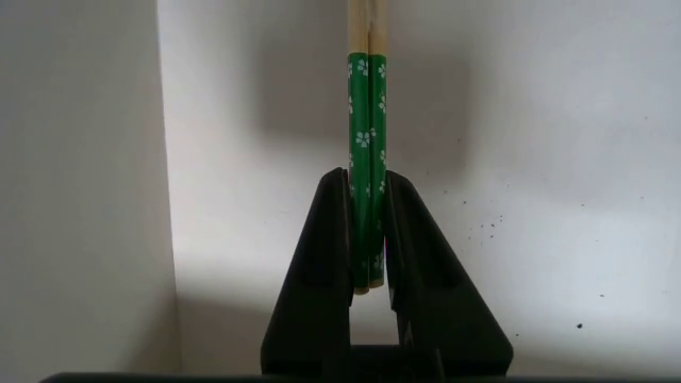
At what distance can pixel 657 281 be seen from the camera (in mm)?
170

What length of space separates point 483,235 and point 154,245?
0.167 m

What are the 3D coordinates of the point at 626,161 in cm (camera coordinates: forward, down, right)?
(15.8, -1.3, 13.3)

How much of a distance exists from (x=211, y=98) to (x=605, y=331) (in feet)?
0.772

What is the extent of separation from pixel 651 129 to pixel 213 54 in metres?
0.201

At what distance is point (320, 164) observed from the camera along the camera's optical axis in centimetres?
17.4

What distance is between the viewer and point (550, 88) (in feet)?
0.505

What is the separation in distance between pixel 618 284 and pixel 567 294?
24 mm

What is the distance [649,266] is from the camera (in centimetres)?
16.9

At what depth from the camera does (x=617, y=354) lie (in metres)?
0.184

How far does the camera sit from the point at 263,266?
192 millimetres

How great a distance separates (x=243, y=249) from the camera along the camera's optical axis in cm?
19.1

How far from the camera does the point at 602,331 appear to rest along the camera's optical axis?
0.181 m

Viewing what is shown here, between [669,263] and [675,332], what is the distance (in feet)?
0.128

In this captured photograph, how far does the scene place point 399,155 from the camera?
0.167 m

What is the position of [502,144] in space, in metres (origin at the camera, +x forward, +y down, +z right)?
(0.163, -0.022, 0.078)

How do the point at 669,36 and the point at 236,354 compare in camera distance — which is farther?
the point at 236,354

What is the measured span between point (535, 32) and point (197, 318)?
22.8cm

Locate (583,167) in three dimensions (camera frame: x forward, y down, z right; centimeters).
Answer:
(16.2, -1.1, 11.6)
